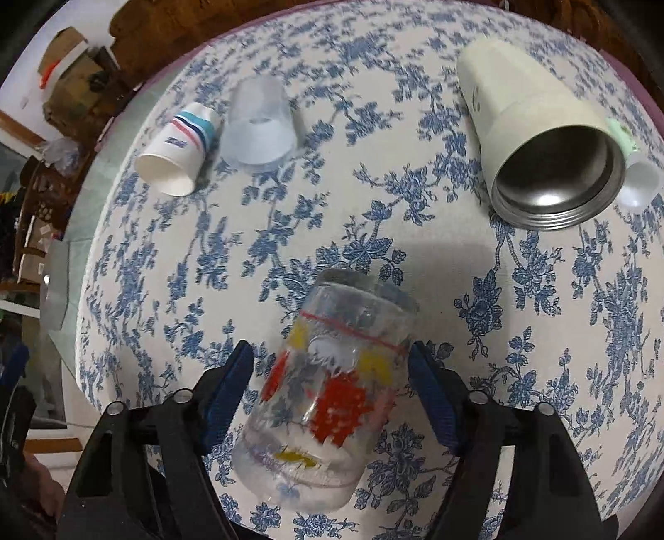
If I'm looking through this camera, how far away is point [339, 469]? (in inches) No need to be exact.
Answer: 3 inches
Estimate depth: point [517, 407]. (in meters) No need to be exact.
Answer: 0.11 meters
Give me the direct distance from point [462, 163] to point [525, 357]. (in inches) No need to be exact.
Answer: 5 inches
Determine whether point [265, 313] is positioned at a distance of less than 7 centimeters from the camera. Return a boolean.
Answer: False
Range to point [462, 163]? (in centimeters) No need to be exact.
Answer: 15 centimeters
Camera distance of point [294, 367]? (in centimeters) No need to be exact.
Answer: 10 centimeters
